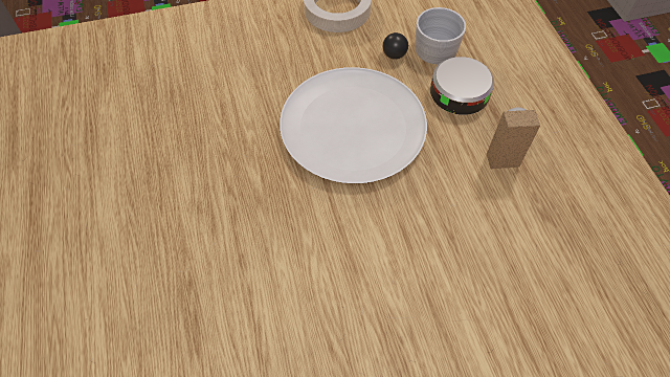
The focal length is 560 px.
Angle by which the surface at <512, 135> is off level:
90 deg
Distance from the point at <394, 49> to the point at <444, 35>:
4.1 inches
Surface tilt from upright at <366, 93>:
89 deg
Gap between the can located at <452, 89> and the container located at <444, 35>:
0.6 inches
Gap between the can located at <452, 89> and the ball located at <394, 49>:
2.2 inches
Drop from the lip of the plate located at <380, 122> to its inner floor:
0.4 inches
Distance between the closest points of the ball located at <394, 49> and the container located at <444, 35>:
0.5 inches
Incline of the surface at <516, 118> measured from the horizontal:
0 deg
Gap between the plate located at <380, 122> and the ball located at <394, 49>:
1.3 inches
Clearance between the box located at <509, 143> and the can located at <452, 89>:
2.6 inches
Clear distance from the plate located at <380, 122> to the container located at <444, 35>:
2.6 inches
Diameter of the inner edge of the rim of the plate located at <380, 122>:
7.7 inches
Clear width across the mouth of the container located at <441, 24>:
2.6 inches
